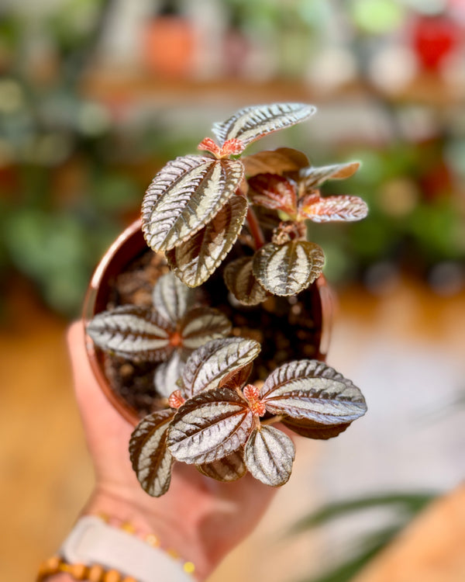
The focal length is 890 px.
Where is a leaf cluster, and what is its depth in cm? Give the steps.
Position in the image: (241, 417)
Edge pixels: (129, 447), (355, 386)
Span in pixels = √((355 - 129)² + (447 - 386)²) = 234 px
Real span ≈ 8.8 cm
Depth = focal length × real span / span in pixels = 890 × 8.8 / 234 = 33.5 cm
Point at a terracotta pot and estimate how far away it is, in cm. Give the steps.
Position in the image: (122, 260)
Edge pixels: (85, 302), (332, 313)
Span in pixels = √((332 - 85)² + (313 - 302)²) = 247 px
Real span ≈ 10.9 cm
Depth = focal length × real span / span in pixels = 890 × 10.9 / 247 = 39.3 cm
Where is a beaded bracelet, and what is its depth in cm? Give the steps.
Position in the image: (146, 538)
Edge pixels: (94, 514), (194, 568)
Span in pixels = √((194 - 94)² + (568 - 514)²) = 114 px
Real span ≈ 5.2 cm
Depth = focal length × real span / span in pixels = 890 × 5.2 / 114 = 40.6 cm
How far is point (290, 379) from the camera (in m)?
0.340
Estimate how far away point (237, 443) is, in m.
0.329
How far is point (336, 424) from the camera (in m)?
0.331
